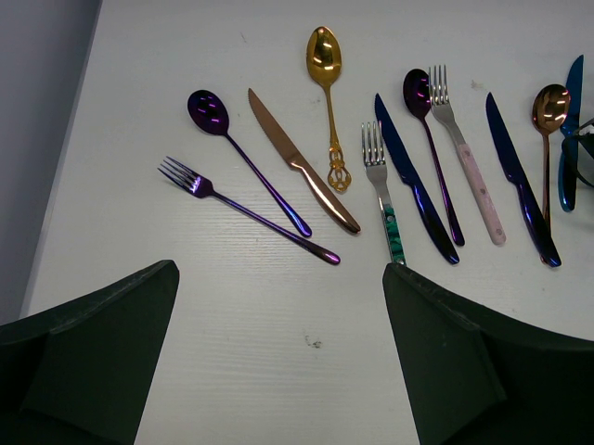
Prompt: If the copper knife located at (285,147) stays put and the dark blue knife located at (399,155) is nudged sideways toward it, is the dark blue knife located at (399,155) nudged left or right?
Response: Left.

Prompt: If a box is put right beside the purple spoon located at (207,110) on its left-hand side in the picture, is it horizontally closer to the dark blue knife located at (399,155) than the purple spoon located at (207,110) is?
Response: No.

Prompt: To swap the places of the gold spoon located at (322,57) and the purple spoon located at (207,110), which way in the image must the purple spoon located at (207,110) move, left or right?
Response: Right.

